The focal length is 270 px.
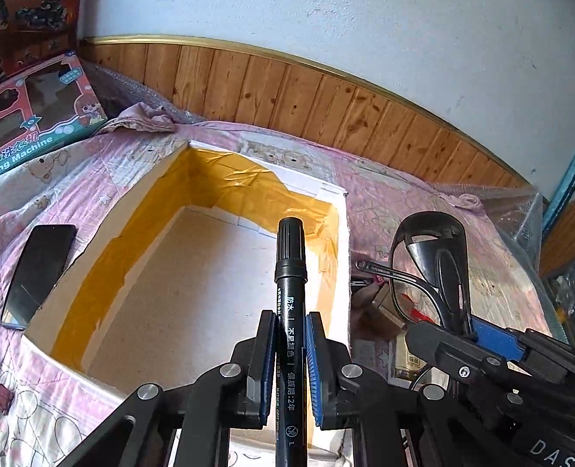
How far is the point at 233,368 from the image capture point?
78mm

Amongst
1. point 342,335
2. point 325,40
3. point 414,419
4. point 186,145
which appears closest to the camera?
point 414,419

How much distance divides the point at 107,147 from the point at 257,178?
1.246 feet

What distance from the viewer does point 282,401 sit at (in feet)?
0.32

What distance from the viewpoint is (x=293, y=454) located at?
80 millimetres

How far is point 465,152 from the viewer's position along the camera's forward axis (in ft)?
2.30

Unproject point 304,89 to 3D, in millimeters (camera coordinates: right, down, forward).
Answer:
(41, -366, 611)

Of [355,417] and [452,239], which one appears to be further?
[452,239]

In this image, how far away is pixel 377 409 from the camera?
0.06m

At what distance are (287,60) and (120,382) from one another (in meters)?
0.69

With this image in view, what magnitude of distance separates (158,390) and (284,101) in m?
0.69

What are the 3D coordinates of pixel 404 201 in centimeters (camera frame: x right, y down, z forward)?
(31.0, -8.7, 66.2)

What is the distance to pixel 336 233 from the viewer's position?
1.008ft

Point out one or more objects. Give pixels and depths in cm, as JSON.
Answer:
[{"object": "open box", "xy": [345, 268], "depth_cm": 23.7}]

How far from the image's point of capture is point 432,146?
0.70m

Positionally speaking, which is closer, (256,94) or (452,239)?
(452,239)

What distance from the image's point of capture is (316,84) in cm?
60.3

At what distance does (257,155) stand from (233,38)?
0.32 m
